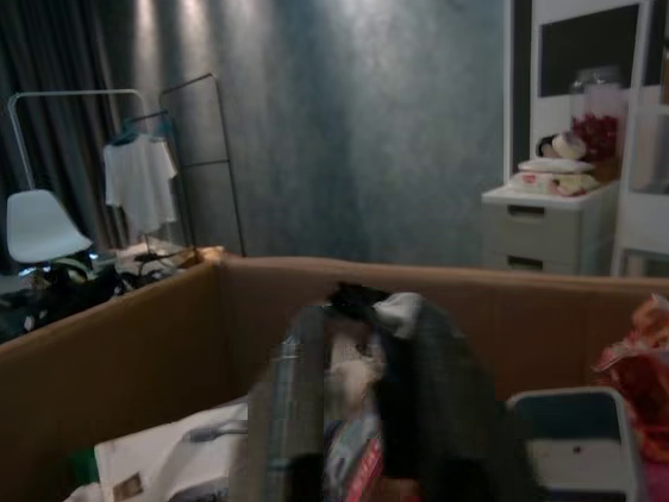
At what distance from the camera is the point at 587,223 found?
1.216 metres

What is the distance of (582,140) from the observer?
1.319 metres

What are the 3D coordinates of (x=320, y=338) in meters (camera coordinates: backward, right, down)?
(-0.088, -0.002, 0.016)

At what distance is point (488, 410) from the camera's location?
0.071m

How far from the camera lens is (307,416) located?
7.0 cm

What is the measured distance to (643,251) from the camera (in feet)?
3.847

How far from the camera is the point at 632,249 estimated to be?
1187 mm

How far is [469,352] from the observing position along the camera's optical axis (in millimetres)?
82

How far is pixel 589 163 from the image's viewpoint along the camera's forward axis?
1305 millimetres

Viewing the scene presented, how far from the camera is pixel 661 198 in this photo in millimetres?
1121
